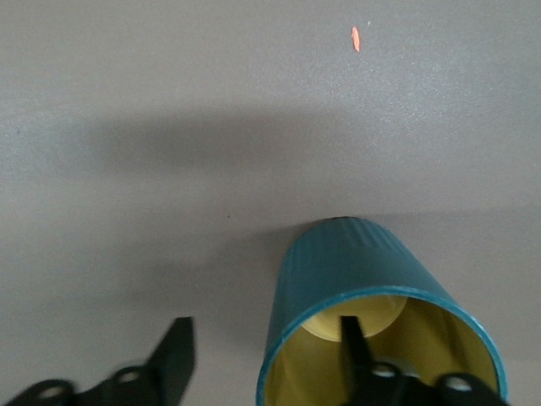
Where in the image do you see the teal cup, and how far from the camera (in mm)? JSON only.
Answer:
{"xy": [356, 260], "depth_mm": 146}

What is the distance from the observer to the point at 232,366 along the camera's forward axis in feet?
0.769

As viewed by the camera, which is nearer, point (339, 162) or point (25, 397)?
point (25, 397)

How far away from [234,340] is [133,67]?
0.527 feet

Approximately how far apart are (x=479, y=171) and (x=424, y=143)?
0.110ft

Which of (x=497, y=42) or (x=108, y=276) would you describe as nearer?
(x=497, y=42)

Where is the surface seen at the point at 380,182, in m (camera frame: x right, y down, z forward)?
(0.058, -0.011, 0.205)

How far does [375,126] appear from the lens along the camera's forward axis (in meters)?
0.199

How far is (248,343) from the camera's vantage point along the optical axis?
0.756ft

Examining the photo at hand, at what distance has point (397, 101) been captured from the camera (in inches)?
7.70

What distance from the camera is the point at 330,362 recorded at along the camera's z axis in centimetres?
20.2

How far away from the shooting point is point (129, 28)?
0.651ft

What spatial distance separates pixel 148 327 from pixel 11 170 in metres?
0.116

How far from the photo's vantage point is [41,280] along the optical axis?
0.760 ft

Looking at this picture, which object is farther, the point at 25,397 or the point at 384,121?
the point at 384,121

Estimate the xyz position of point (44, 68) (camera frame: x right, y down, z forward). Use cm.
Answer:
(-11.7, -7.0, 20.6)

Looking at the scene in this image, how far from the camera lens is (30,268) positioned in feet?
0.757

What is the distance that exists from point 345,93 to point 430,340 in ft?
0.411
